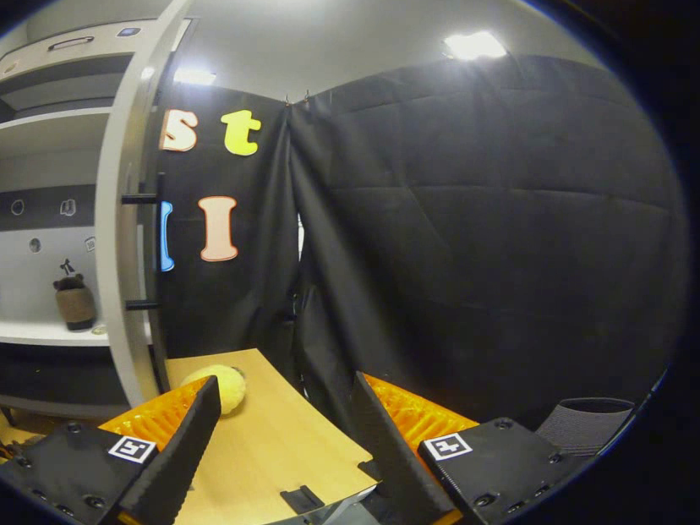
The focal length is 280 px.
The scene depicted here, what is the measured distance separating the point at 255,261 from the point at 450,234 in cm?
84.7

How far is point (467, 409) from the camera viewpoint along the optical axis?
65.4 cm

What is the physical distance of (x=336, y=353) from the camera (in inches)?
40.62

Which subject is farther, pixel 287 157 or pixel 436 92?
pixel 287 157

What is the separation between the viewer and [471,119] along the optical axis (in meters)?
0.62

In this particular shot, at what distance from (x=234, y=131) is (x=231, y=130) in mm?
18

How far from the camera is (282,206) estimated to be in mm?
1176

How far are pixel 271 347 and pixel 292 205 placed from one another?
763 millimetres

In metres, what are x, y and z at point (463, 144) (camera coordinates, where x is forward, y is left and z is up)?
(0.649, -0.343, 0.366)

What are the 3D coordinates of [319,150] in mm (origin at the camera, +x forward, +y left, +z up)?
(1049, 108, 537)

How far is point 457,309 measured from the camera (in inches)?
27.69

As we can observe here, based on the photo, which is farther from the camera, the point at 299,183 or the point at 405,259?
the point at 299,183

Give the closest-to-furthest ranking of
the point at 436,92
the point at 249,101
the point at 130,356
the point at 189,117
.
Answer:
the point at 130,356
the point at 436,92
the point at 189,117
the point at 249,101

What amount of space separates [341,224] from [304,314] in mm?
478

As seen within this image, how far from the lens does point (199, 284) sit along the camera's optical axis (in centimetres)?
97.5

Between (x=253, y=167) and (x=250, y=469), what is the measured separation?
4.190 ft

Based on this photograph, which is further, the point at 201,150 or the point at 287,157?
the point at 287,157

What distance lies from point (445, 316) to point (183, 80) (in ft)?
4.95

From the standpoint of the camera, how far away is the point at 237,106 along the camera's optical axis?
3.326 feet

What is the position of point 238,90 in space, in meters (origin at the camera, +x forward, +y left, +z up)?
(1.103, 0.534, 1.097)

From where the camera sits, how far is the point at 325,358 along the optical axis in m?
1.04

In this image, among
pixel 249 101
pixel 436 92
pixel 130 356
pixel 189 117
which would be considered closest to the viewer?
pixel 130 356

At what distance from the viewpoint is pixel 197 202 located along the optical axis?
93.6 centimetres
